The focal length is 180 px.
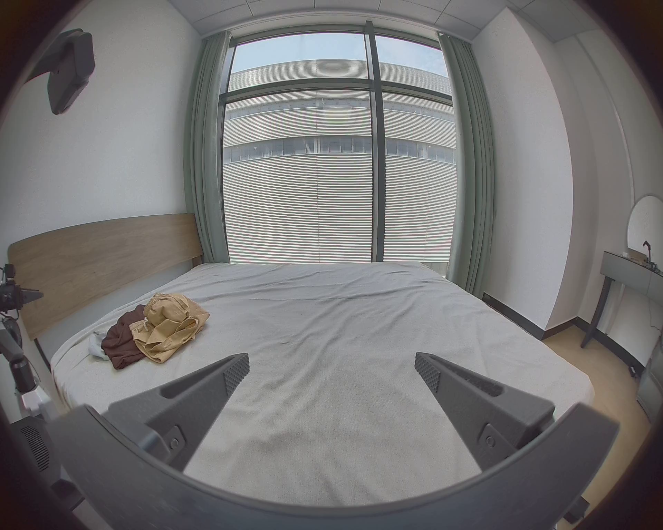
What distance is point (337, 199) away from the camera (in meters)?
1.497

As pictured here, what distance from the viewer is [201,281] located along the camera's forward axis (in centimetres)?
103.2

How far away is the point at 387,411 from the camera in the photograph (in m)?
0.297

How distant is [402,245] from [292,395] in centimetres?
141.2

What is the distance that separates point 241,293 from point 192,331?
0.386 meters

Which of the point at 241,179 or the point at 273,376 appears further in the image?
the point at 241,179

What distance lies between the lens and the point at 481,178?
1152 millimetres

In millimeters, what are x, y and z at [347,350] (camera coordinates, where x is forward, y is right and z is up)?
(497, 49, -251)

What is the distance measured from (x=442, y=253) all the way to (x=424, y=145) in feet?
3.186

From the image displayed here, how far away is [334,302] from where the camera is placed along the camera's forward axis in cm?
79.7

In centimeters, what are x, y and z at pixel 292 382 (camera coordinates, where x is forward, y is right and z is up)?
(39.0, -9.6, -28.9)

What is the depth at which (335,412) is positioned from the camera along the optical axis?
1.012 ft

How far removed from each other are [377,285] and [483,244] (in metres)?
1.176

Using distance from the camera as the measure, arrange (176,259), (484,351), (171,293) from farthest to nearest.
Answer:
(176,259) > (171,293) > (484,351)

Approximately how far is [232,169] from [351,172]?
3.567 ft

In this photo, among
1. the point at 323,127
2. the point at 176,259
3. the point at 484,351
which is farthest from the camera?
the point at 323,127

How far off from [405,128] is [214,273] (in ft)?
6.350

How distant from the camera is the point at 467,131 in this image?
1071mm

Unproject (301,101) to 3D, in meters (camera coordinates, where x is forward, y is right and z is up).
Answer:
(1.253, -0.261, 1.459)

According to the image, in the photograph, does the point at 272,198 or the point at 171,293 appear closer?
the point at 171,293

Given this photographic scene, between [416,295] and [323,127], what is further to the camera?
[323,127]

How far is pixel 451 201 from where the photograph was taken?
1359 mm

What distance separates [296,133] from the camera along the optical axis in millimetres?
1335
